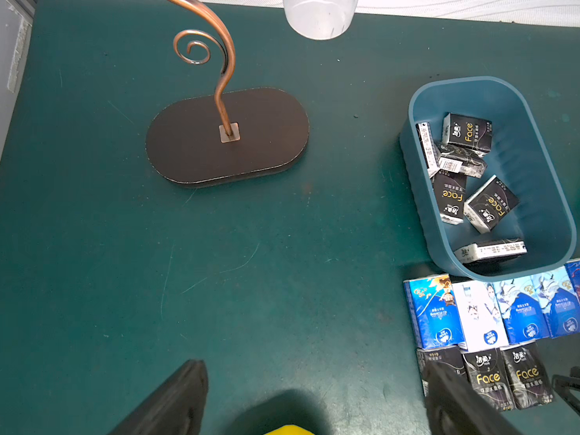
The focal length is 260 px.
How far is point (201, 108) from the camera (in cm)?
36.5
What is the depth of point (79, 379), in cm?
29.4
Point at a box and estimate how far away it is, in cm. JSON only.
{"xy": [433, 310], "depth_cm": 31.0}
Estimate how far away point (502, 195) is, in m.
0.337
